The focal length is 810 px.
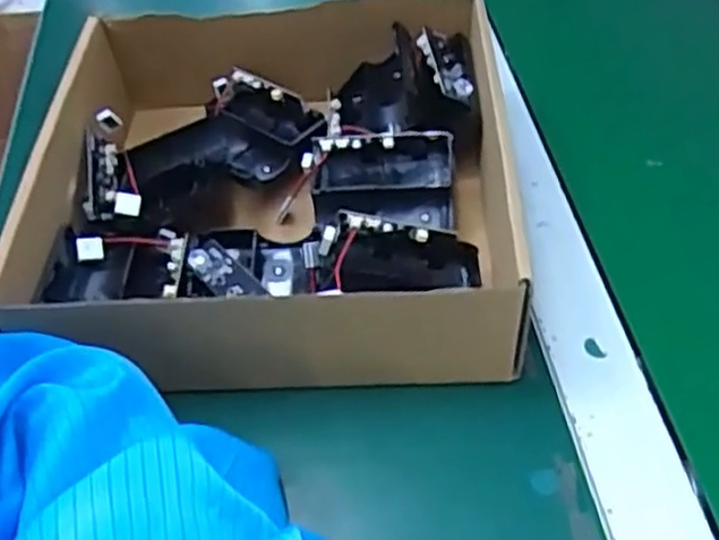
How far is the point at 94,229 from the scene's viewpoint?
1.433 feet

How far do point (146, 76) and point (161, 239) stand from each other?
0.477ft

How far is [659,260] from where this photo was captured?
1.03m

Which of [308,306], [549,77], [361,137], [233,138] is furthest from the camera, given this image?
[549,77]

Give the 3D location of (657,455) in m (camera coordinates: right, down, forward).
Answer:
(0.132, 0.082, 0.365)

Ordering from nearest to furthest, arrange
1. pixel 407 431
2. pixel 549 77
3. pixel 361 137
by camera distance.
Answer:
pixel 407 431
pixel 361 137
pixel 549 77

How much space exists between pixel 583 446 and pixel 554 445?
0.01m

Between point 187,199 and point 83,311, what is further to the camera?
point 187,199

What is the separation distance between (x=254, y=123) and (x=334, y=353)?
0.641 feet

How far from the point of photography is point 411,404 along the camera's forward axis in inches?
15.50

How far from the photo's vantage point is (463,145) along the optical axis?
1.521ft

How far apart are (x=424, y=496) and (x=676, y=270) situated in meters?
0.76

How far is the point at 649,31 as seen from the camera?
35.50 inches

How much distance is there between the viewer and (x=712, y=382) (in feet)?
3.34

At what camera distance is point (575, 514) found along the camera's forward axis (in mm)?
347

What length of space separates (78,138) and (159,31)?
8.4cm

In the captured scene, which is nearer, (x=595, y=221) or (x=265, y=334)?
(x=265, y=334)

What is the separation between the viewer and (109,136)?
0.47m

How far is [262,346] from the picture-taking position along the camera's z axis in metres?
0.37

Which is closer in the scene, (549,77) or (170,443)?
(170,443)

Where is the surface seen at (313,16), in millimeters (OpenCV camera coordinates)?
(-28, -152, 484)

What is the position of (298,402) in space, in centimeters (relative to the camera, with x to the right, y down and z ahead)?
(-3.0, 6.4, 39.7)

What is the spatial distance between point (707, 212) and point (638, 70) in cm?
19.6
